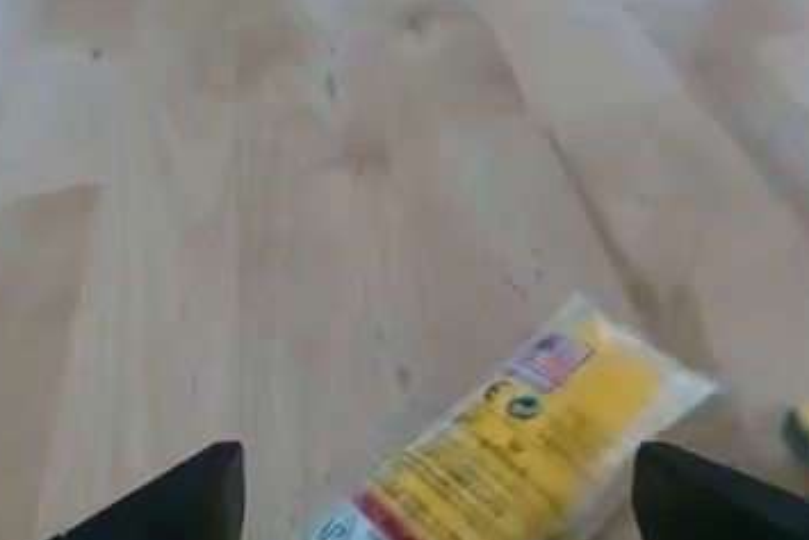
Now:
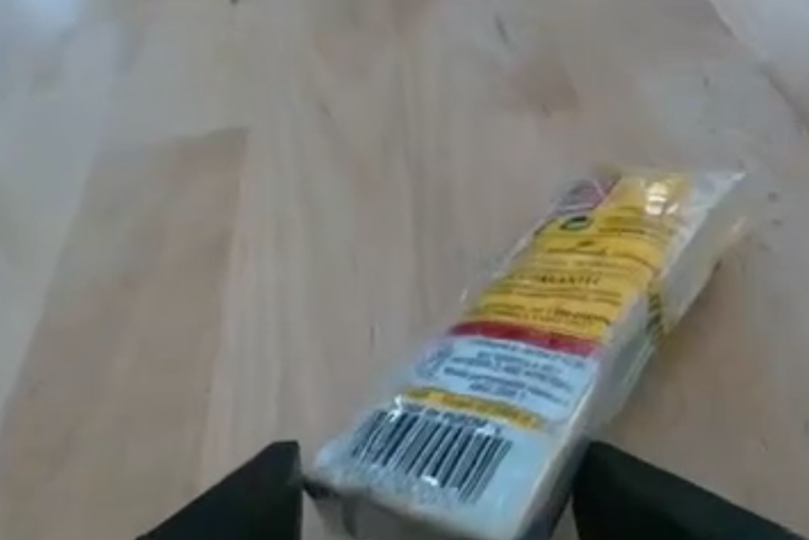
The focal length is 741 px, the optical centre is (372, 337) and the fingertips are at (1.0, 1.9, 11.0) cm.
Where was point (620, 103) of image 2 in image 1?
[425, 163]
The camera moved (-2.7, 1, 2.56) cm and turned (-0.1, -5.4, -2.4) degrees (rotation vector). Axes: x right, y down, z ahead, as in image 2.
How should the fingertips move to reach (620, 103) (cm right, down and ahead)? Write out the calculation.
In image 1: (425, 163)
Lens distortion: small
Corrected for the turn = (425, 163) rotated by (0.1, 5.4, 2.4) degrees = (503, 163)
Parallax in x = 503 - 620 = -117 px
Pixels from centre = 503 - 372 = 131 px
Depth = (focal length * move right - pixels from centre * move ahead) / parallax = (741 * (-2.7) - 131 * 2.56) / (-117) = (-2000.7 - 335.36) / (-117) = -2336.06 / (-117) = 20.0 cm
Right of the camera = (x - centre x) * depth / focal length = (620 - 372) * 20.0 / 741 = 6.7 cm
Down from the camera = (y - centre y) * depth / focal length = (103 - 337) * 20.0 / 741 = -6.3 cm
Offset = (right, down, depth) - fingertips = (6.7, -6.3, 20.0) - (1.0, 1.9, 11.0) = (5.7, -8.2, 9.0) cm
Between the fingers? no
